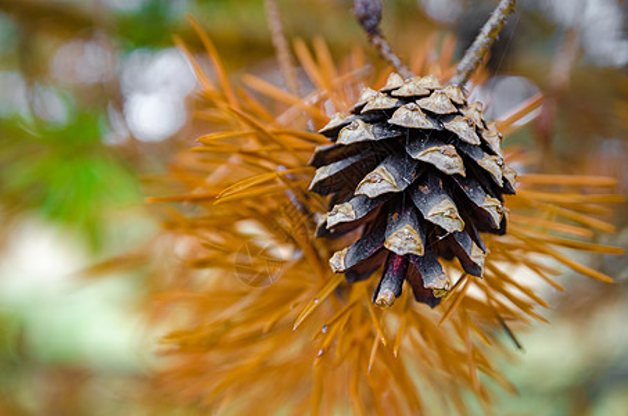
Would you say the pine cone is wider than 0.7 in?
yes
depth from camera for the pine cone
[inches] Roughly is fine.
5
